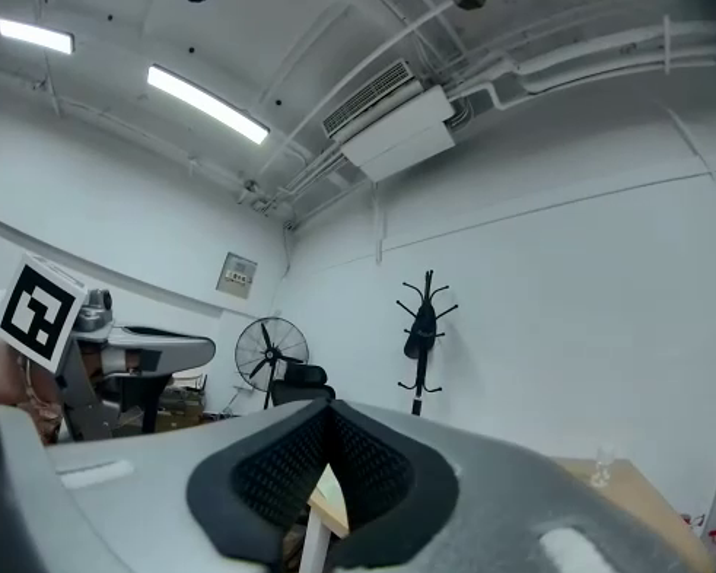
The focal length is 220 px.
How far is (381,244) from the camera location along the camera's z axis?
2011 millimetres

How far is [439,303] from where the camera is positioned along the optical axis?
1.455 m

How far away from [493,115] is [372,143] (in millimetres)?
1100

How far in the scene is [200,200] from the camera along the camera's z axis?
7.555 ft

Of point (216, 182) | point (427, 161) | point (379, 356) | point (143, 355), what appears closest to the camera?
point (143, 355)

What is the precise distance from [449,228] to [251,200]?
100.09 inches

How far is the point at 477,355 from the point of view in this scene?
1184 millimetres

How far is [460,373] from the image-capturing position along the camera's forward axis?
1.208 meters

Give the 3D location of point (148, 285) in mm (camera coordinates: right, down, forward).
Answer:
(-2345, -37, 1832)

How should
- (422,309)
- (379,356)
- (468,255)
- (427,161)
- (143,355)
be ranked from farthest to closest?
(427,161) > (379,356) > (468,255) > (422,309) > (143,355)

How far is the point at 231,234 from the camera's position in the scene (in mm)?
2588

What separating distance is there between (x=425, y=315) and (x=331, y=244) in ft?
5.379

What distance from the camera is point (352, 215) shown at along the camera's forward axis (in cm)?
247.2

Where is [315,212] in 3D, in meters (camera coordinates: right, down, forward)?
(-0.558, -1.013, 2.865)

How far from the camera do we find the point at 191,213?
7.279 ft

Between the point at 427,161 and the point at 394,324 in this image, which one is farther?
the point at 427,161

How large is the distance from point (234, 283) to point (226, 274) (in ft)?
0.485

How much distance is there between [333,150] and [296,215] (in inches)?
49.03

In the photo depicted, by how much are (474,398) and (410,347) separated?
1.597 feet

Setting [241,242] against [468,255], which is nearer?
[468,255]

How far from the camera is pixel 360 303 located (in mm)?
1932

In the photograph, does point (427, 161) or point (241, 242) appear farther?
point (241, 242)

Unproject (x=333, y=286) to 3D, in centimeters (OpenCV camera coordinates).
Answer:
(-25.6, -0.1, 227.2)
